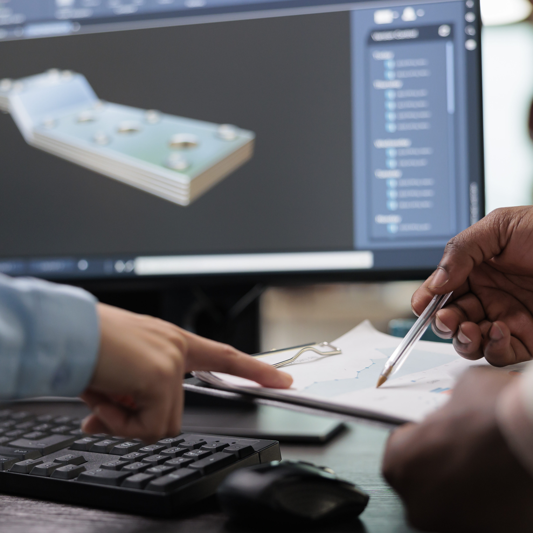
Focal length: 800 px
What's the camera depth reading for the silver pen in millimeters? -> 655 mm
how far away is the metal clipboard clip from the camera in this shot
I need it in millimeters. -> 707 mm
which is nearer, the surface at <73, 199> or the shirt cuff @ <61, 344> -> The shirt cuff @ <61, 344>
